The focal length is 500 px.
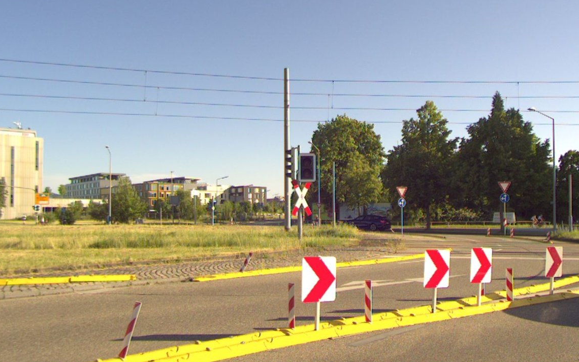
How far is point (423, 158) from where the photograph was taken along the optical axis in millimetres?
51948

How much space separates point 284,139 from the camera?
26.7 metres

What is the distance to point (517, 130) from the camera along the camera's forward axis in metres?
44.5

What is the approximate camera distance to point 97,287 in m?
8.76

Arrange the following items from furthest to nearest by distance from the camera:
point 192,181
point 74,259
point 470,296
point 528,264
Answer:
point 192,181, point 528,264, point 74,259, point 470,296

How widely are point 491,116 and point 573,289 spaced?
40249 millimetres

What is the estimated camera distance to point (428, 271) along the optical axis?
6889 mm

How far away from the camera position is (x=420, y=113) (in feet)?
180

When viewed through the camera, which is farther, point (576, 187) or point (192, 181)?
point (576, 187)

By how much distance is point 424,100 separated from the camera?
2138 inches

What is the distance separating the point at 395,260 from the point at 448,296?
519cm

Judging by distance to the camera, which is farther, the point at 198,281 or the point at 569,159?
the point at 569,159

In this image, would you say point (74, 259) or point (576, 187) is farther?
point (576, 187)

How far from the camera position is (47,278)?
8.87 metres

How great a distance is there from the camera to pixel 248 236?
686 inches

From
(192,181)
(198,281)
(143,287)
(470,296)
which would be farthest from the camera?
(192,181)

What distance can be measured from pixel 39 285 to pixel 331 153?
66.3 m

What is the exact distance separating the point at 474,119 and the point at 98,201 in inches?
2194

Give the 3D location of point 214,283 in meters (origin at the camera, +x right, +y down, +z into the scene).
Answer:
(-1.40, 1.84, 9.27)

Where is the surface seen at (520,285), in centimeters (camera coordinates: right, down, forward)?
(423, 184, 900)

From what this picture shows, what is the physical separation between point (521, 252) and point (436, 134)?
125 ft

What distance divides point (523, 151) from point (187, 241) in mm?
40599

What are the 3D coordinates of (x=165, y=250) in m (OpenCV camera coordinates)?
(-3.32, 1.79, 13.46)
